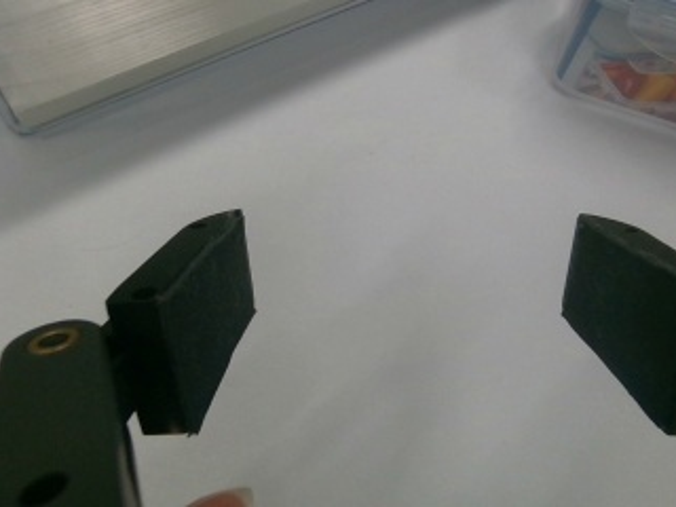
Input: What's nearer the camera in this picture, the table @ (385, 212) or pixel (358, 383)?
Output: Pixel (358, 383)
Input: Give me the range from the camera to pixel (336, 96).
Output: 0.248 m
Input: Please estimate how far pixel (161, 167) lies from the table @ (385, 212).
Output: 0.106 m
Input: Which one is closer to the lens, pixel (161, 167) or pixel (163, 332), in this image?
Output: Pixel (163, 332)
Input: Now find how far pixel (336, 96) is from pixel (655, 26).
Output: 0.159 m
